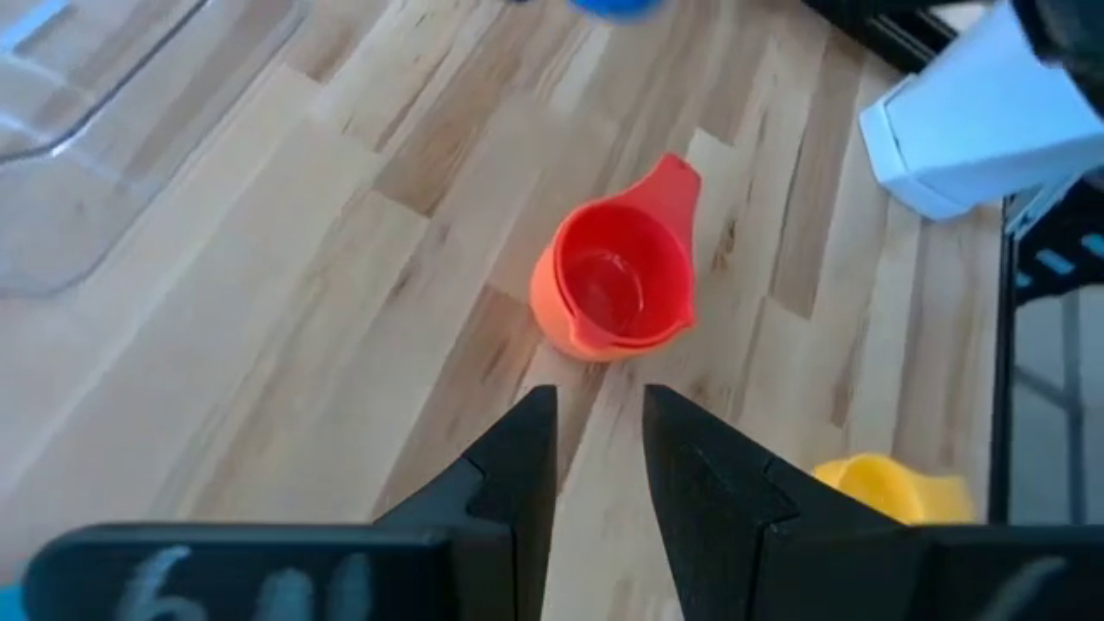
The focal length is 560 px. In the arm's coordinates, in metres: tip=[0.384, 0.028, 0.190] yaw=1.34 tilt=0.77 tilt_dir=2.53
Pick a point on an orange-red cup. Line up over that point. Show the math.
Orange-red cup: pixel (611, 285)
Where the gripper would land: (447, 479)
Gap right in the picture ≈ 0.089 m
Gap up in the picture ≈ 0.114 m
Picture right, in the arm's axes = (cos(yaw), sin(yaw)) = (cos(1.34), sin(1.34)) = (0.229, 0.973)
Picture up, in the arm's axes = (-sin(yaw), cos(yaw)) = (-0.973, 0.229)
Move = gap right × picture right + gap up × picture up = 0.089 × (0.229, 0.973) + 0.114 × (-0.973, 0.229) = (-0.091, 0.113) m
Target = tip + move = (0.384, 0.028) + (-0.091, 0.113) = (0.293, 0.141) m
Length of the move = √((-0.091)² + 0.113²) = 0.145 m
Lined up before moving (within 0.02 m)? 0.145 ≥ 0.02, so no
